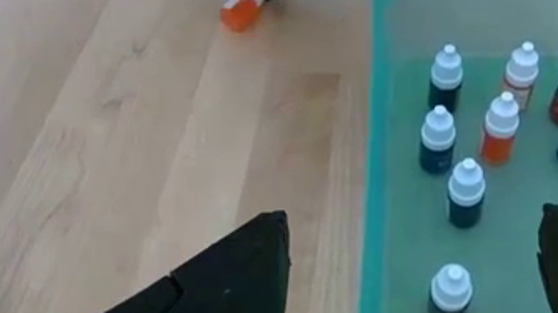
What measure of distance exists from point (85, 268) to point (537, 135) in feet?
0.875

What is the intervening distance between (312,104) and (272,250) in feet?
0.852

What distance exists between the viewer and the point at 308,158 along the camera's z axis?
32.4cm

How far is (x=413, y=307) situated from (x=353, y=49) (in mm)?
180

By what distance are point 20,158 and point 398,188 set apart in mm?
236

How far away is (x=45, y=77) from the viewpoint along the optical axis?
399 millimetres

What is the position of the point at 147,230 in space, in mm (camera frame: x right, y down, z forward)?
(-72, 41, 319)

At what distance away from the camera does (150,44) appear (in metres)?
0.401

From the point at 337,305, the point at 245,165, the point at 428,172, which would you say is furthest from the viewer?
the point at 245,165

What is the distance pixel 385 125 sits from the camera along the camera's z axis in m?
0.324

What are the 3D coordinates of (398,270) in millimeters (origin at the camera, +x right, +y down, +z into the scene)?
(63, 59, 277)

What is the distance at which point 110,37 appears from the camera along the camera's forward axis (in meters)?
0.412

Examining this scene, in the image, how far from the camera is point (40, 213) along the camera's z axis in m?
0.338

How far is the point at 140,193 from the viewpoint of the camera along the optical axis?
333 mm

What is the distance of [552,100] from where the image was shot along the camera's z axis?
0.312 meters

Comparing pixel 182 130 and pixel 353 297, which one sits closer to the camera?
pixel 353 297

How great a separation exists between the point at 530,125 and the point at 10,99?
0.343m

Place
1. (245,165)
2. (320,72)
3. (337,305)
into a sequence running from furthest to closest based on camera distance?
(320,72)
(245,165)
(337,305)

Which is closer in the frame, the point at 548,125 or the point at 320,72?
the point at 548,125

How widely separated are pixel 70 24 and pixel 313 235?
0.261 metres

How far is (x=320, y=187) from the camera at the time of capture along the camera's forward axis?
1.022 ft

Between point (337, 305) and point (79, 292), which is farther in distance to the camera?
point (79, 292)

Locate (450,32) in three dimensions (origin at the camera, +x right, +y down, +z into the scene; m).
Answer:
(0.111, -0.080, 0.334)
